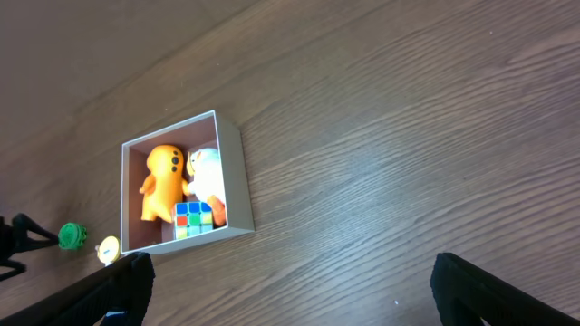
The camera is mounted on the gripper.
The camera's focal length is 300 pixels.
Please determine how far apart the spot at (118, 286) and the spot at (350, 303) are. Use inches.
15.8
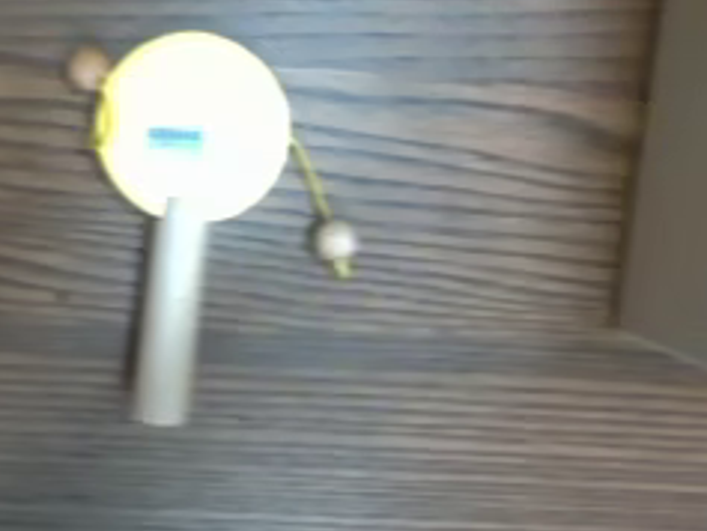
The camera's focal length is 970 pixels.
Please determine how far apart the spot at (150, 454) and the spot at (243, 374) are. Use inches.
1.3
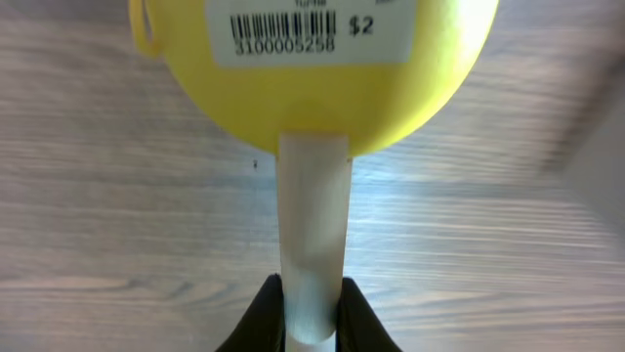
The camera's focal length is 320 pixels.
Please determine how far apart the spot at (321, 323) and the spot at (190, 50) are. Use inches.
2.7
